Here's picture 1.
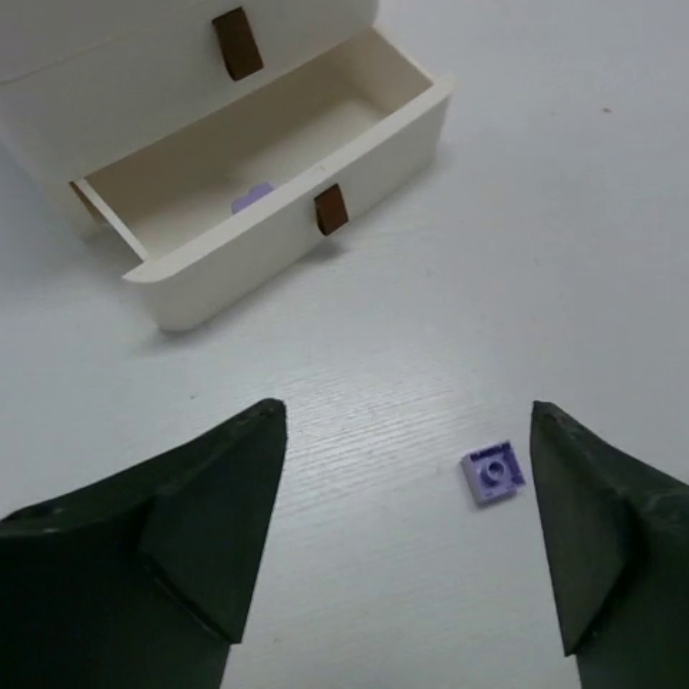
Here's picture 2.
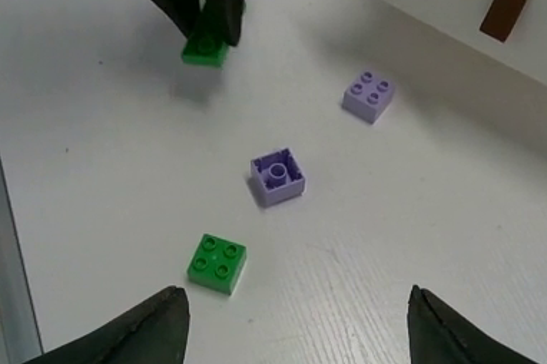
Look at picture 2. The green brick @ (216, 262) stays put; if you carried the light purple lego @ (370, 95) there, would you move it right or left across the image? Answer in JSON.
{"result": "left"}

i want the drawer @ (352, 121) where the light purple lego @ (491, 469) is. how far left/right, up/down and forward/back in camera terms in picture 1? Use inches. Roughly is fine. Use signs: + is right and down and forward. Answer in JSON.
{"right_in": 4, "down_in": 11, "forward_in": -4}

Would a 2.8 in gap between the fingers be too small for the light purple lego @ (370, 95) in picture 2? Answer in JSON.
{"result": false}

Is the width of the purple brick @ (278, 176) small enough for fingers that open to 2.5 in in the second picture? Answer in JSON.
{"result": true}

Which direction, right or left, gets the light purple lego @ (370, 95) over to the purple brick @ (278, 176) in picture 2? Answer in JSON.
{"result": "left"}

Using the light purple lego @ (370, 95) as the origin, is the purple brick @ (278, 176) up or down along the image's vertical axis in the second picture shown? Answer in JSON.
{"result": "down"}

